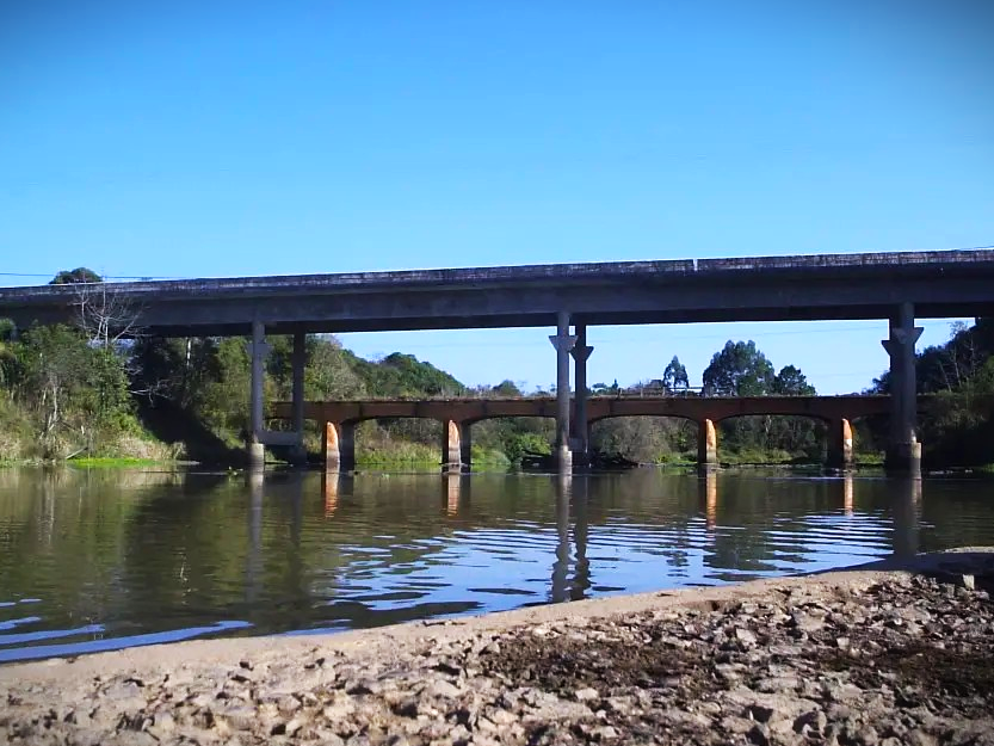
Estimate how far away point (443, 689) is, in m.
6.105
